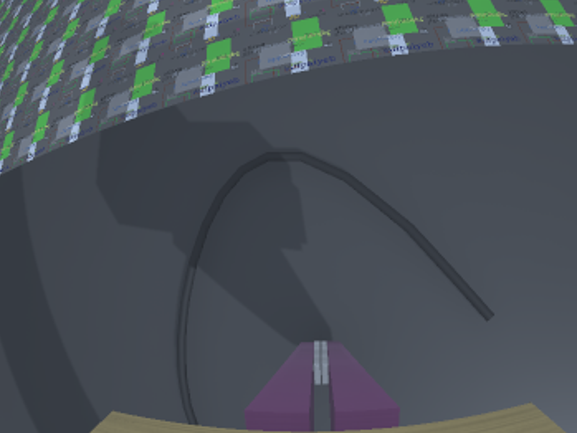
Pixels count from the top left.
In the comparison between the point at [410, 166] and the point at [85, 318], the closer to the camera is the point at [410, 166].
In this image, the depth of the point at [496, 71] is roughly 15.2 centimeters.
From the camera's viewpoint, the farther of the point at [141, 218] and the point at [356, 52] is the point at [356, 52].
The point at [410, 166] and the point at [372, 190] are 2.1 centimeters apart.
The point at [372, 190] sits 15.4 centimeters from the camera.
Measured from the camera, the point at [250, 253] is 16.2 centimeters away.
